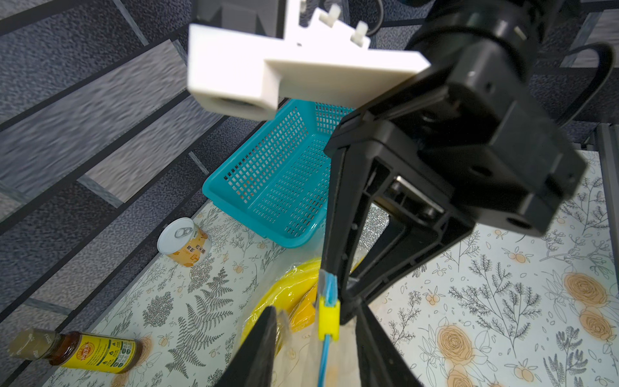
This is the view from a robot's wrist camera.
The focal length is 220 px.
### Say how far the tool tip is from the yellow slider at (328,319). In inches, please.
0.3

